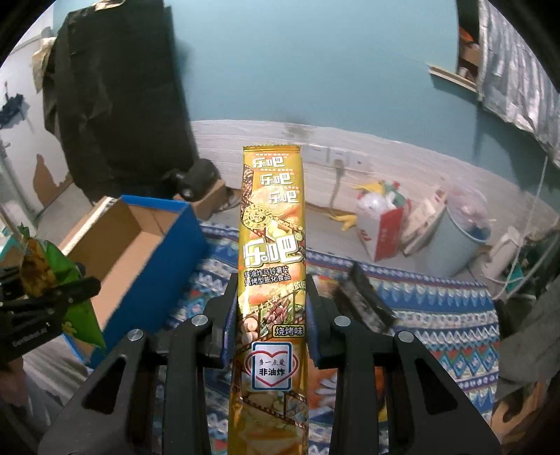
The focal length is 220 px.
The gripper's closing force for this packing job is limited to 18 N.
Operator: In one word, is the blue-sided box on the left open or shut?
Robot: Open
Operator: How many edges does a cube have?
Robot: 12 edges
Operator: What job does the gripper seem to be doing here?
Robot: It seems to be picking up and sorting snack packets around a box.
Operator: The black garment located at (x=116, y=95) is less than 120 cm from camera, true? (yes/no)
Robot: Yes.
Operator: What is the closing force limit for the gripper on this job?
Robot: 18 N
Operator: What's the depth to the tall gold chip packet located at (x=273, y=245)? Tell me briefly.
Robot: 10.7 cm, roughly.
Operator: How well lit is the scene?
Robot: Fairly bright and even
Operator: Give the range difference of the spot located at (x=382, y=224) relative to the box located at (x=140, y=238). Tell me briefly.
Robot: 19.3 cm behind.
